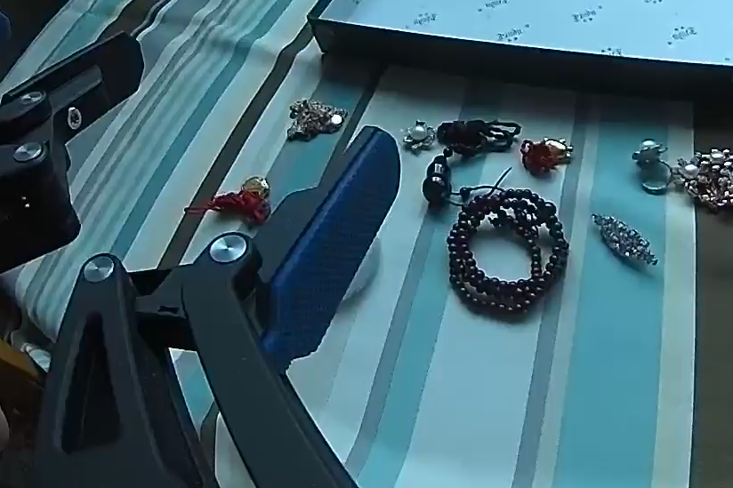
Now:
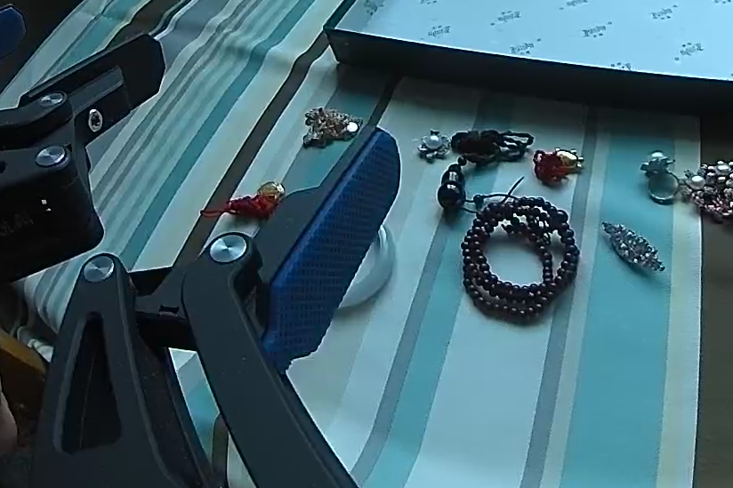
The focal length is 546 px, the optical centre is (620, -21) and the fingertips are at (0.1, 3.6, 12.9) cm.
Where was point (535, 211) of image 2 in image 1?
[523, 203]
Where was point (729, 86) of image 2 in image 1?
[724, 71]
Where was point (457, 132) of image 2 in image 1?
[443, 123]
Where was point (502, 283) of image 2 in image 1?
[488, 278]
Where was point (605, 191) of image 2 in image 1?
[595, 181]
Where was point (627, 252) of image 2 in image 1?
[618, 245]
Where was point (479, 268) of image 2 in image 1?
[465, 263]
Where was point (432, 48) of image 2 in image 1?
[419, 36]
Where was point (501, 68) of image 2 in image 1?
[490, 56]
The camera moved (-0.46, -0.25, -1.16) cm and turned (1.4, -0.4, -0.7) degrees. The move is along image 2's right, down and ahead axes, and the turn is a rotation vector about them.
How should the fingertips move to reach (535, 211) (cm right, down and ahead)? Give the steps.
Match in image 1: (523, 203)
Lens distortion: too large to triangulate
Estimated depth ≈ 28.0 cm
Right of the camera ≈ -4.7 cm
Down from the camera ≈ 12.8 cm
Offset = (right, down, depth) - fingertips = (-4.7, 12.8, 28.0) - (0.1, 3.6, 12.9) = (-4.8, 9.2, 15.1) cm
If I closed now, would that point be between the fingertips? no
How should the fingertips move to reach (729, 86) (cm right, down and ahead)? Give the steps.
Match in image 1: (724, 71)
Lens distortion: small
Corrected for the turn = (724, 71) rotated by (-1.4, 0.4, 0.7) degrees = (727, 86)
Parallax in x = 727 - 729 = -2 px, too small to triangulate
Estimated depth ≈ 34.0 cm
Right of the camera ≈ 7.0 cm
Down from the camera ≈ 6.9 cm
Offset = (right, down, depth) - fingertips = (7.0, 6.9, 34.0) - (0.1, 3.6, 12.9) = (6.9, 3.3, 21.1) cm
If I closed now, would that point be between the fingertips? no
